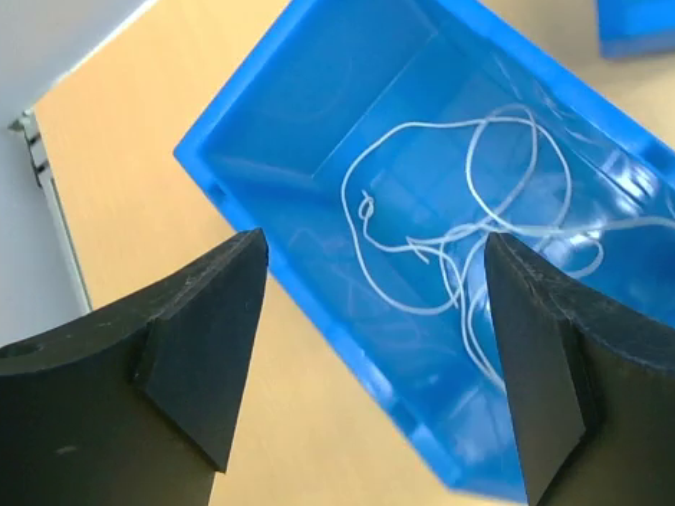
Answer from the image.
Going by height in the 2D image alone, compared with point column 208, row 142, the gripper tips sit lower.
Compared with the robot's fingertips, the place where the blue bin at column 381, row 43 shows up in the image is higher.
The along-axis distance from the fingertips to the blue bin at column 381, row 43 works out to 181 millimetres.
